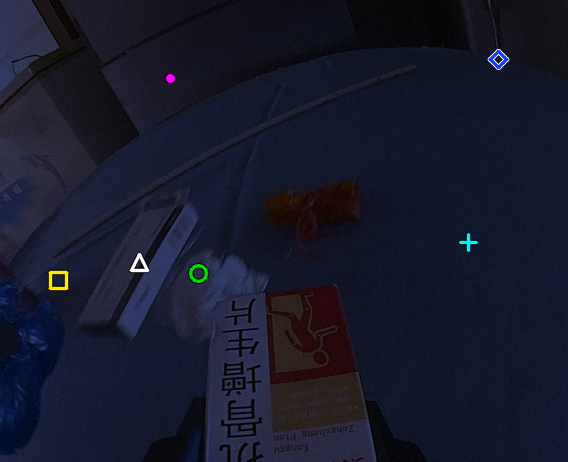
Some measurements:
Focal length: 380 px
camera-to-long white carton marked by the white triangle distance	22 centimeters.
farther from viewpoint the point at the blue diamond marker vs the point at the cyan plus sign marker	The point at the blue diamond marker.
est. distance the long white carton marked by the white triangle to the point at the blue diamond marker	54 centimeters.
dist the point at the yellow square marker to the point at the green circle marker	27 centimeters.
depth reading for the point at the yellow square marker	38 centimeters.
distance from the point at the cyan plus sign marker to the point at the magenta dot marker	78 centimeters.
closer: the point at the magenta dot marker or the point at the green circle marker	The point at the green circle marker.
